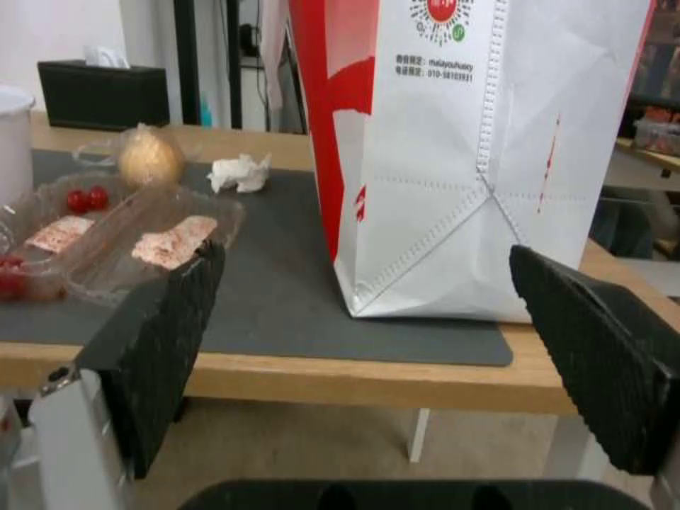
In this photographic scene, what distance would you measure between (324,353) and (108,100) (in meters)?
0.713

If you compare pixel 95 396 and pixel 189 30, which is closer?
pixel 95 396

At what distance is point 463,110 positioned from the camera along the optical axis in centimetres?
26.9

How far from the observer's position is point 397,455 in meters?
1.155

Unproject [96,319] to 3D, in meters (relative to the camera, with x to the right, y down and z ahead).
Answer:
(-0.209, 0.043, 0.292)

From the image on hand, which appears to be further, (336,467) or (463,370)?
(336,467)

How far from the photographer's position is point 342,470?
1.098 meters

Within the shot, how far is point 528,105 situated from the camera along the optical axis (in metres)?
0.269

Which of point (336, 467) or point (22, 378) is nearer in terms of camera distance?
point (22, 378)

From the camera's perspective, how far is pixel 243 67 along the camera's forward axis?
1818mm

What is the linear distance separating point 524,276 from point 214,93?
1415 millimetres

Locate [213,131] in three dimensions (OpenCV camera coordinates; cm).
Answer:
(-30.7, -21.8, 82.5)

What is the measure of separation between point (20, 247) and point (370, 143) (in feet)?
1.134

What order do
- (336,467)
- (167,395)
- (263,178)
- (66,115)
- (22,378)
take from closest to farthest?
1. (167,395)
2. (22,378)
3. (263,178)
4. (66,115)
5. (336,467)

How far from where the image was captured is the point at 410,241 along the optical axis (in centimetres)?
30.2

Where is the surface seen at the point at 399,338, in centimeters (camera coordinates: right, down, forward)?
(5.2, 5.9, 31.5)

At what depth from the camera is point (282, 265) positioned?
0.386 m

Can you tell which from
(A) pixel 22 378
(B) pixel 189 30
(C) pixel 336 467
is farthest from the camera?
(C) pixel 336 467

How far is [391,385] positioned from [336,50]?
21.2 cm

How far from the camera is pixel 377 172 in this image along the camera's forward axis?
0.285 metres

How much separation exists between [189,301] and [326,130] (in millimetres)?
223

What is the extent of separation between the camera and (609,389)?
3.15 inches

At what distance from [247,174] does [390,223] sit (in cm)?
30.3
